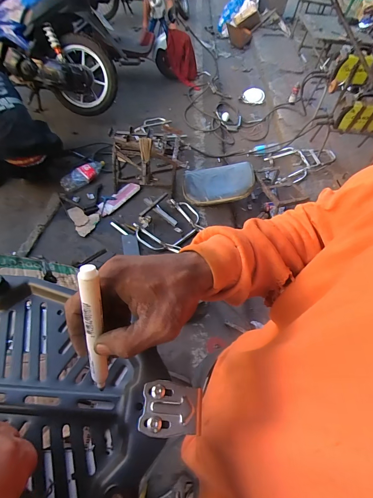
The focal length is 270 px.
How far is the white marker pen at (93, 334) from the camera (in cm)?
21.9
